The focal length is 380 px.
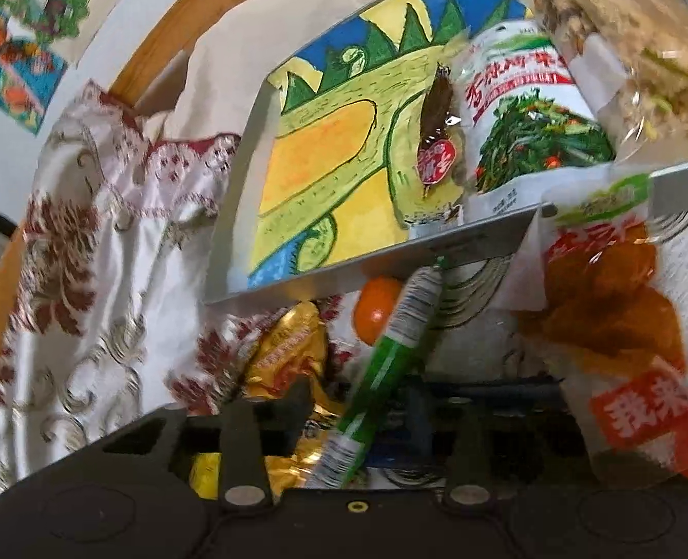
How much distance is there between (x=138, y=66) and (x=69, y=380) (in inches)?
16.92

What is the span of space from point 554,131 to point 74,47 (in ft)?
2.327

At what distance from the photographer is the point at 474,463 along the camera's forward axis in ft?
0.206

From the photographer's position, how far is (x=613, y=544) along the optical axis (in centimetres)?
3.5

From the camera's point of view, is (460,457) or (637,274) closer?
(460,457)

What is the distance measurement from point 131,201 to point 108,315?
125 millimetres

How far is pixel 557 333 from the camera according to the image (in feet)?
0.351

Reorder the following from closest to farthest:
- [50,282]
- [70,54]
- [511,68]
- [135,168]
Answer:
[511,68]
[50,282]
[135,168]
[70,54]

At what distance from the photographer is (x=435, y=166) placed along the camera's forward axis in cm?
19.0

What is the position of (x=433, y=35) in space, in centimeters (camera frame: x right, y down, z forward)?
(6.7, -19.0, 24.8)

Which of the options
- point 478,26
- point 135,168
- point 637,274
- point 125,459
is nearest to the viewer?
point 125,459

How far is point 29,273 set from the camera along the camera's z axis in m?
0.294

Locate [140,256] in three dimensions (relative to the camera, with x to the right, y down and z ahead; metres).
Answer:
(-0.195, -0.023, 0.333)

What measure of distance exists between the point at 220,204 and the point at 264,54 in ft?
0.570

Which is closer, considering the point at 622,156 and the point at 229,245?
the point at 622,156

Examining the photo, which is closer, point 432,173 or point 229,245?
point 432,173

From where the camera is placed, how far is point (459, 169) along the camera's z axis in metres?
0.183

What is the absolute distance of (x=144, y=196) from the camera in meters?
0.341

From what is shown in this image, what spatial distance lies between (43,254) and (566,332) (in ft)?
1.426

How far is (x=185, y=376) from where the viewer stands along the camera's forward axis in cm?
24.6

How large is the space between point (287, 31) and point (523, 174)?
1.025 ft

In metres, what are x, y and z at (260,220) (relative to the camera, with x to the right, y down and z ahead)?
(-0.068, -0.048, 0.305)

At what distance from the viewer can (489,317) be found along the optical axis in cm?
15.6
